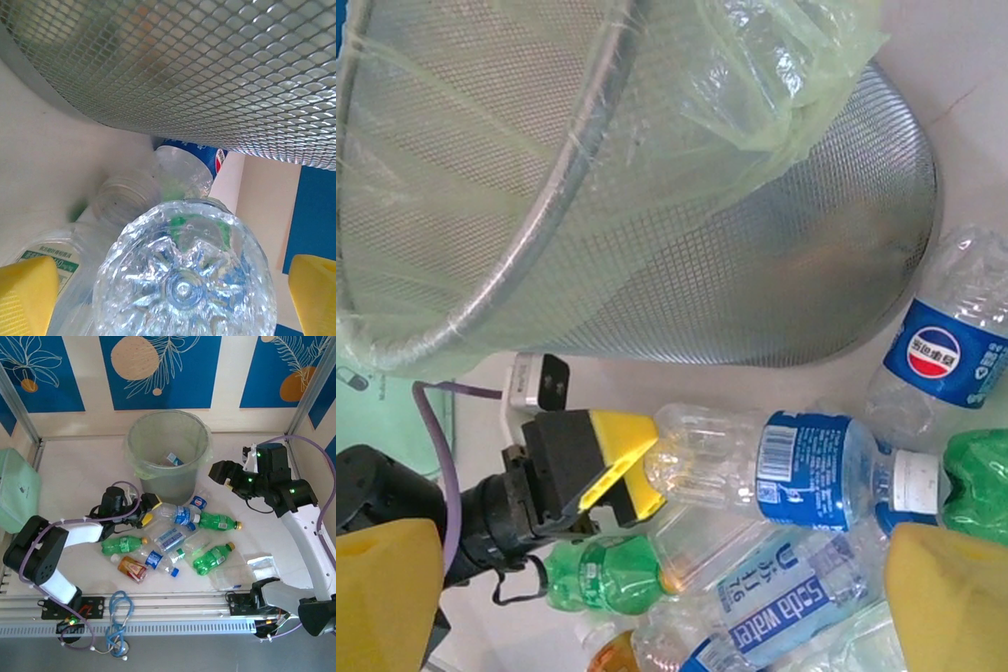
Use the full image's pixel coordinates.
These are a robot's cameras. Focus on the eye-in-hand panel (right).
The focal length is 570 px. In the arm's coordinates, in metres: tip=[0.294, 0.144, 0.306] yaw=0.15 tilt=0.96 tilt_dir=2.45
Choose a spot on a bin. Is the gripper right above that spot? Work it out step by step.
Bin: pixel (748, 274)
Going straight down, the gripper lands at: (1006, 491)
Offset right in the image ~ -0.064 m
Offset up in the image ~ 0.091 m
Image right, in the arm's axes = (cos(yaw), sin(yaw)) = (cos(0.15), sin(0.15)) = (0.989, 0.149)
Image up, in the arm's axes = (-sin(yaw), cos(yaw)) = (-0.149, 0.989)
Move = offset right * image right + offset up * image up = -0.064 * (0.989, 0.149) + 0.091 * (-0.149, 0.989) = (-0.077, 0.080) m
New position = tip + move = (0.294, 0.144) + (-0.077, 0.080) = (0.217, 0.224) m
Distance to move = sqrt((-0.077)**2 + 0.080**2) = 0.111 m
Lined up (within 0.02 m)? 0.111 >= 0.02, so no
